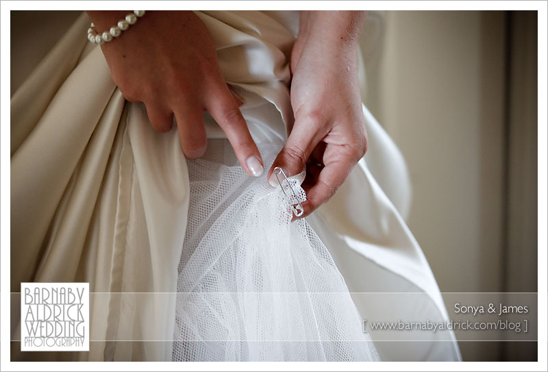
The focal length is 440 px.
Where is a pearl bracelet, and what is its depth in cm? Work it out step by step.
Position in the image: (114, 29)
Edges: (90, 40), (144, 13)
Size in pixels = sqrt((144 - 90)**2 + (40 - 13)**2) = 60 px
Actual size ~ 4.7 cm
Depth = focal length * actual size / size in pixels = 440 * 4.7 / 60 = 34.5 cm
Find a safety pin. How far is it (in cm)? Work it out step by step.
Position in the image: (294, 208)
Edges: (276, 166), (301, 215)
Size in pixels = sqrt((301 - 276)**2 + (215 - 166)**2) = 55 px
Actual size ~ 4.5 cm
Depth = focal length * actual size / size in pixels = 440 * 4.5 / 55 = 36.0 cm
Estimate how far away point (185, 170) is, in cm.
36.6
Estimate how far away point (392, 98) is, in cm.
52.5
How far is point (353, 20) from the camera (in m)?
0.404
